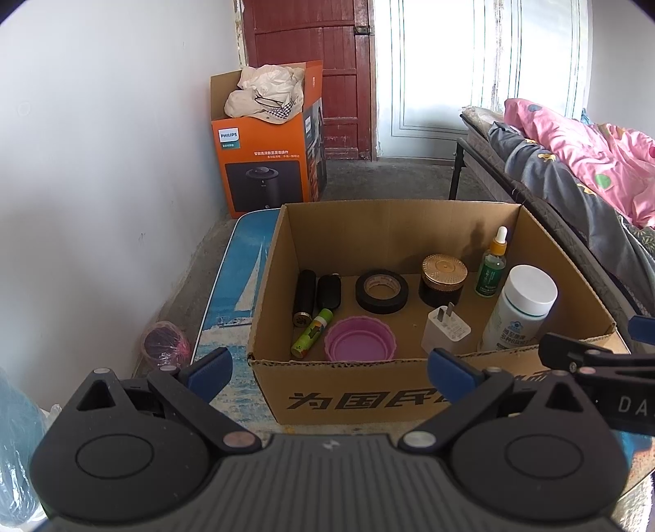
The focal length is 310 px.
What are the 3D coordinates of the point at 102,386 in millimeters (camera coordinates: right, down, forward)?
(-73, 34, 74)

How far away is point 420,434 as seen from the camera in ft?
0.20

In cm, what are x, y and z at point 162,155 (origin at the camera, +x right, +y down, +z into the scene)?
(-63.1, -47.2, 96.3)

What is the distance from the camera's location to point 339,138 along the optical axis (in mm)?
1907

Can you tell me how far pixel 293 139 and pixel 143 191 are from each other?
634 millimetres

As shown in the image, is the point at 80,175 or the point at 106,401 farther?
the point at 80,175

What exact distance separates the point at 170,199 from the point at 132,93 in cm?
45.9

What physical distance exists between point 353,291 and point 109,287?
77.1 cm

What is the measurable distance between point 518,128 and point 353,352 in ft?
3.30

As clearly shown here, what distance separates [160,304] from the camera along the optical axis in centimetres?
100.6

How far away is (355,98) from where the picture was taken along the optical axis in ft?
5.63

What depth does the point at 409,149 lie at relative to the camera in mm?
1920

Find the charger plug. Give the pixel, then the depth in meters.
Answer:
(446,330), 0.276 meters

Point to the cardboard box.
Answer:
[279, 273]

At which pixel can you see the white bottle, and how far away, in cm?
(520,307), 22.8 cm

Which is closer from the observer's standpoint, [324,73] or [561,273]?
[561,273]

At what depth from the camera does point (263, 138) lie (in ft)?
3.87

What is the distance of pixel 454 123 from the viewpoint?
1.75 meters

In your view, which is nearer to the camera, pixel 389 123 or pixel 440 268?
pixel 440 268

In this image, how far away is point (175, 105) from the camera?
0.98 metres
